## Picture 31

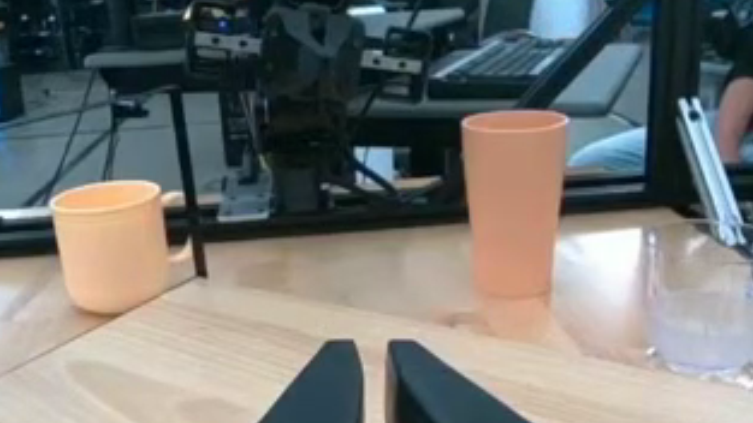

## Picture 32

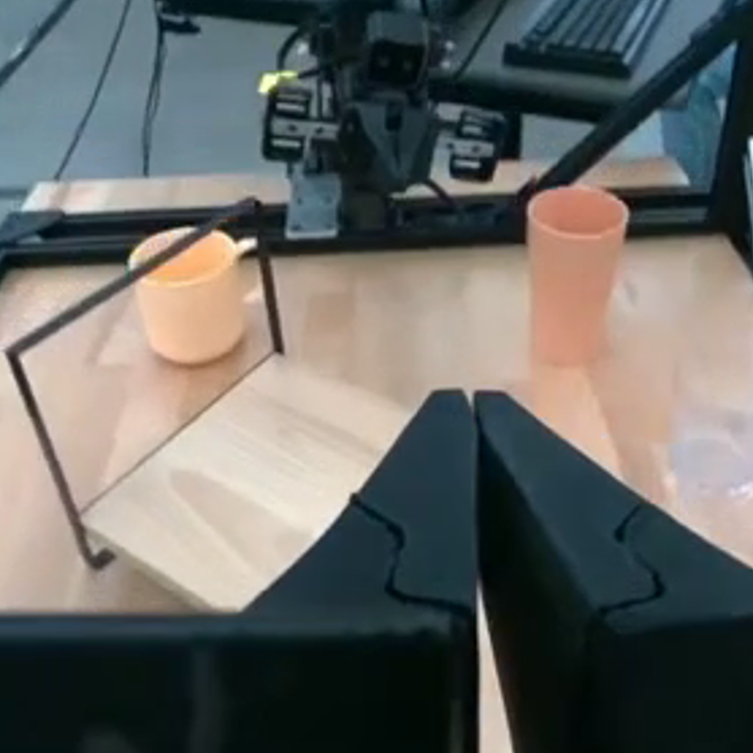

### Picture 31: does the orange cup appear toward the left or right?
right

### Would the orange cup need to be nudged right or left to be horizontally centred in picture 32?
left

